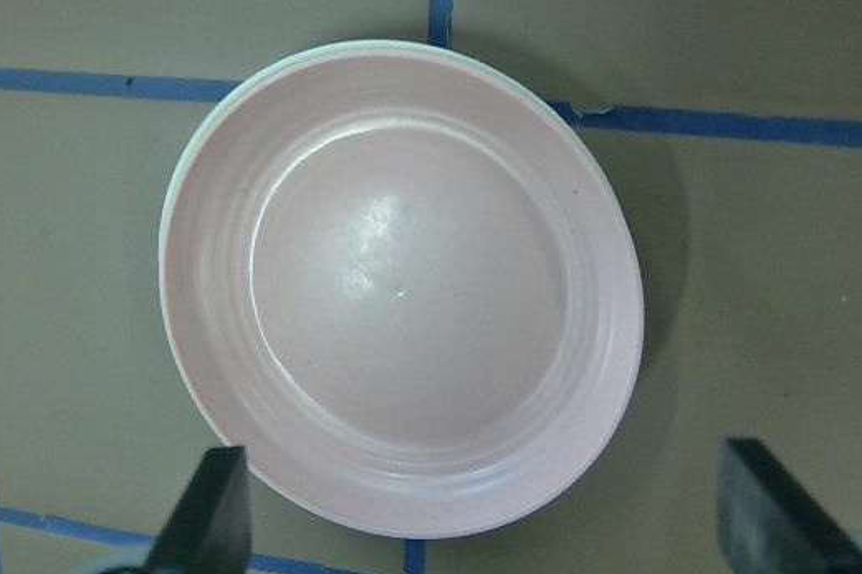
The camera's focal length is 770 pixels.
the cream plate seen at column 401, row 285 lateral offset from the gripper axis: Left 2.1 centimetres
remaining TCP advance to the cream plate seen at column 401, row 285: 17.6 centimetres
